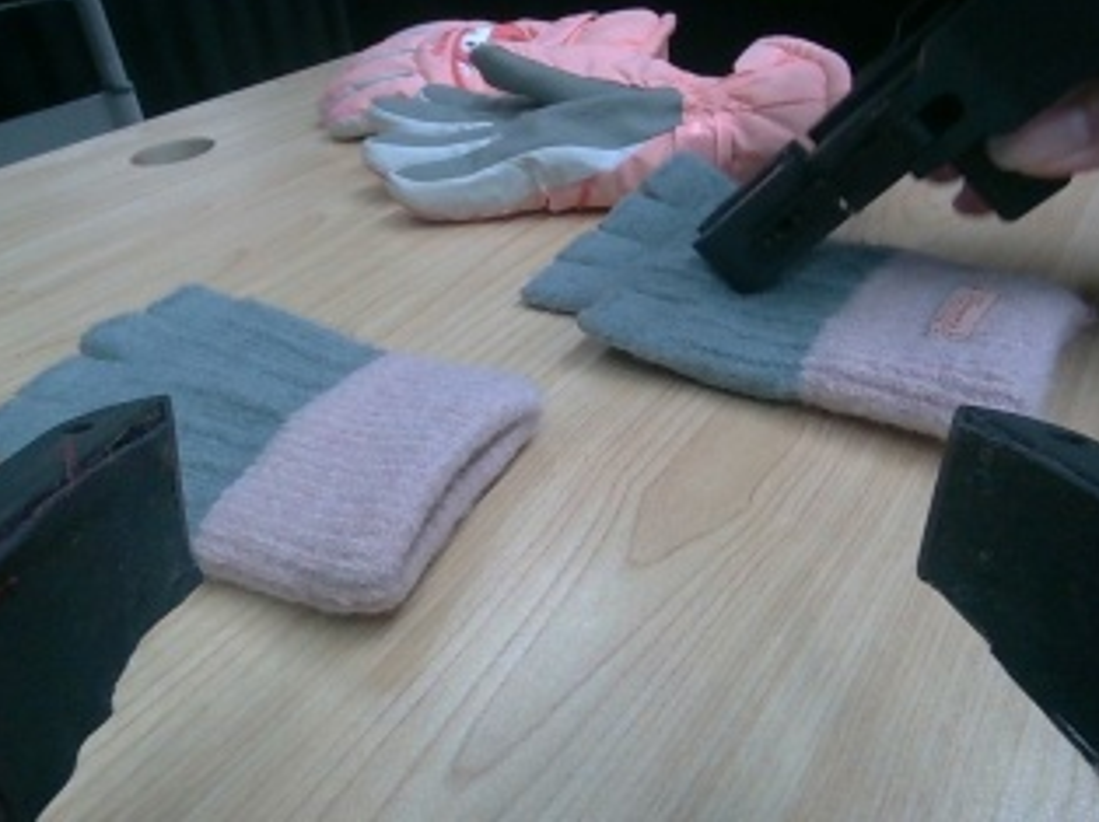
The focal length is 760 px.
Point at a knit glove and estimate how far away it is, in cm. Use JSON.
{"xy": [897, 337], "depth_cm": 20.2}
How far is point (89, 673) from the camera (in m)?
0.076
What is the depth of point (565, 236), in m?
0.307
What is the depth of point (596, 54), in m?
0.344
